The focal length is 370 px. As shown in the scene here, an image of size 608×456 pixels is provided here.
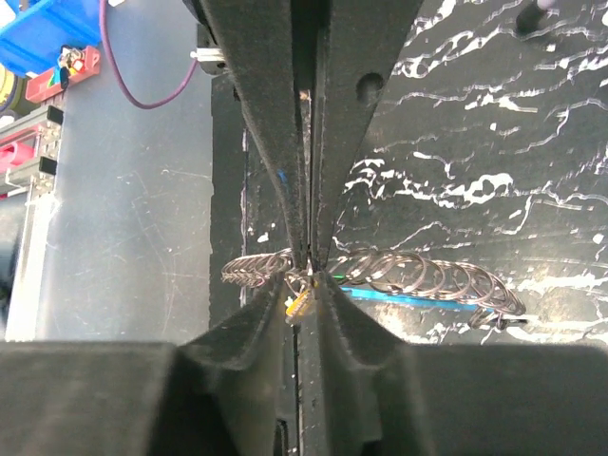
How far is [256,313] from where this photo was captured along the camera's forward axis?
100mm

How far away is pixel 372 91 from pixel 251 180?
394mm

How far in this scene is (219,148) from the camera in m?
0.523

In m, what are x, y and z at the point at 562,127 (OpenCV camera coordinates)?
(0.237, -0.096, 0.338)

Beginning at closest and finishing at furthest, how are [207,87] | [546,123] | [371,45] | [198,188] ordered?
[371,45], [546,123], [198,188], [207,87]

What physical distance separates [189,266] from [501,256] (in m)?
0.375

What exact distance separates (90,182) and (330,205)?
64.5 cm

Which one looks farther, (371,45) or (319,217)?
(319,217)

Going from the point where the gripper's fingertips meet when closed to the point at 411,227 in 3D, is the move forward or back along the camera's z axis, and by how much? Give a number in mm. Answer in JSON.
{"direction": "forward", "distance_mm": 232}

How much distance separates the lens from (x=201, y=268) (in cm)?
49.4

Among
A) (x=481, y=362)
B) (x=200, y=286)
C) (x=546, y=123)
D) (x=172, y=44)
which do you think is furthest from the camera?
(x=172, y=44)

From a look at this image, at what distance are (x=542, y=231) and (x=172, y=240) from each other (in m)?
0.448

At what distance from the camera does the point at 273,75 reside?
0.100m

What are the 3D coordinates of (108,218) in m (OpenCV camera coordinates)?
(-0.320, -0.023, 0.606)

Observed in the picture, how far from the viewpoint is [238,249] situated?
473 mm

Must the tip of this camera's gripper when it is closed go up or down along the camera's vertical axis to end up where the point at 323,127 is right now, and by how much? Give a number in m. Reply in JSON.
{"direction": "up", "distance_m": 0.051}

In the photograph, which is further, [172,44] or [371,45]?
[172,44]

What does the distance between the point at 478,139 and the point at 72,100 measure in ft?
2.457

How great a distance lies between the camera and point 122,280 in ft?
1.836

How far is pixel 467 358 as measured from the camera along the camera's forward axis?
0.108 feet

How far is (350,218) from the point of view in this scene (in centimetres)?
41.4

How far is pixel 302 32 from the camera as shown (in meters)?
0.108

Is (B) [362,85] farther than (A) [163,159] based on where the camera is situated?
No

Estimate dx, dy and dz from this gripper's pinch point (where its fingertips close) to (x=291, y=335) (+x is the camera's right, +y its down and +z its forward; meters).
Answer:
(-0.014, 0.098, 0.272)

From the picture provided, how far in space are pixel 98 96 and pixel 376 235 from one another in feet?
1.994

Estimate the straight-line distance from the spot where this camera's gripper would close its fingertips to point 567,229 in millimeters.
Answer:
288

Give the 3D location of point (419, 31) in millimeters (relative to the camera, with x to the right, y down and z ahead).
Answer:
(132, -229, 423)
